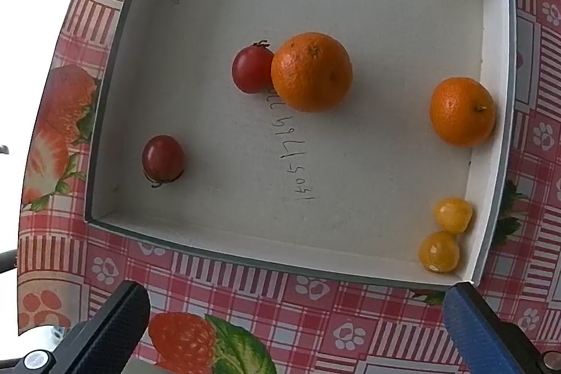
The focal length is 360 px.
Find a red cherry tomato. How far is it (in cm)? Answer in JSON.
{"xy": [252, 63], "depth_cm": 17.5}
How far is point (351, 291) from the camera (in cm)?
20.5
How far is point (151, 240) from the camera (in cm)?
17.0
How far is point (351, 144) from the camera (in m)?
0.197
